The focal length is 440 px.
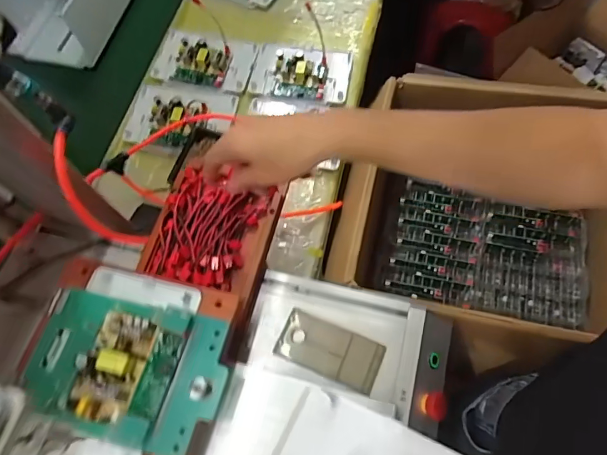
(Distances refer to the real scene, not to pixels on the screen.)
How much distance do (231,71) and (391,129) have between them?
0.579 m

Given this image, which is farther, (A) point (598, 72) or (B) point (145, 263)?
(A) point (598, 72)

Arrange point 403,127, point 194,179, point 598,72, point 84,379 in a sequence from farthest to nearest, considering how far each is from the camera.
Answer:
point 598,72, point 194,179, point 84,379, point 403,127

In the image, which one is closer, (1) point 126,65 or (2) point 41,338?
(2) point 41,338

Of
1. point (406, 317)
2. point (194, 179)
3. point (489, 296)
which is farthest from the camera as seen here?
point (489, 296)

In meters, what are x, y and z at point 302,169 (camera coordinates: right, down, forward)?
(0.000, -0.056, 0.423)

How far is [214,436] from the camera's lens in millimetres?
462

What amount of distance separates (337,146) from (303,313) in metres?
0.220

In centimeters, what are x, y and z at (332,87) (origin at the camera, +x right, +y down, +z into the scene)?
(5.6, -26.7, 83.7)

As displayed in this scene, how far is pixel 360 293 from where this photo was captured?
535mm

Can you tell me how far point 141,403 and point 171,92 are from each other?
58.1 centimetres

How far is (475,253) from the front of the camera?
2.687ft

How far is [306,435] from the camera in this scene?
0.946ft

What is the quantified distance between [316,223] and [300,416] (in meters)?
0.463

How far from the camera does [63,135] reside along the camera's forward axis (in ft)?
1.493

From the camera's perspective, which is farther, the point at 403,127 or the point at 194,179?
the point at 194,179

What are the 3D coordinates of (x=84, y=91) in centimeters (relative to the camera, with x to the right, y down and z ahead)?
(-43.7, -27.2, 91.8)

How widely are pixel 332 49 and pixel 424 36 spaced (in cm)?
77.5

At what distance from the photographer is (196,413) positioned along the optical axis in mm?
438

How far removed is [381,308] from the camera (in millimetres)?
525

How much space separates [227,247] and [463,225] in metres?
0.509

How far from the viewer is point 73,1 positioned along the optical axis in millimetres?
836

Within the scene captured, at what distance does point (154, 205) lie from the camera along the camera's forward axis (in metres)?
0.744
